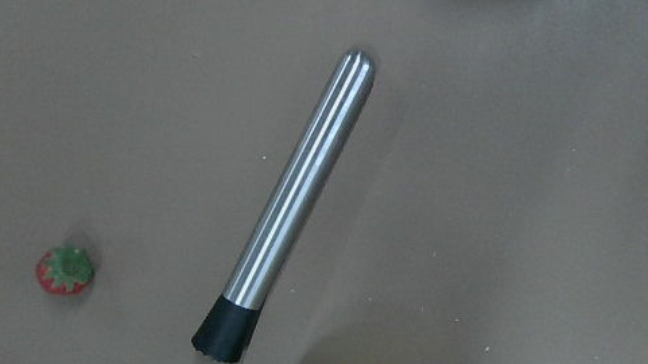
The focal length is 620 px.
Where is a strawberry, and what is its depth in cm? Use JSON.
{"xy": [65, 271], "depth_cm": 39.3}
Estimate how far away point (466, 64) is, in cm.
39.2
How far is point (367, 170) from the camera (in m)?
0.395
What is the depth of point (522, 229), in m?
0.380
